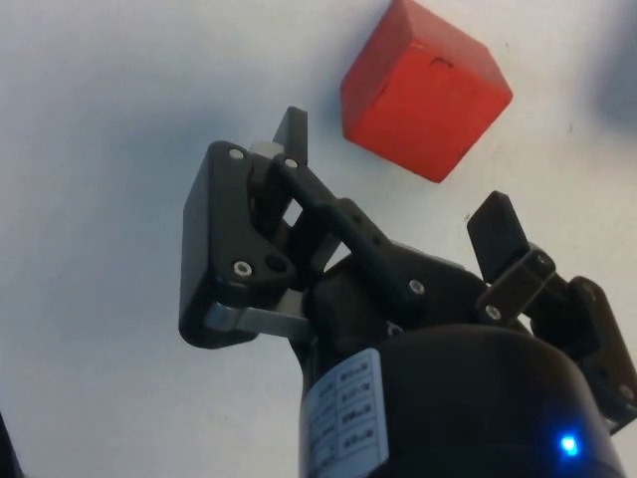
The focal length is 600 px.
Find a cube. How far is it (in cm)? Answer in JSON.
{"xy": [425, 90], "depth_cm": 23.4}
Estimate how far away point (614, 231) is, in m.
0.35
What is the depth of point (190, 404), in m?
0.45
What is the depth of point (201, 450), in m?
0.49
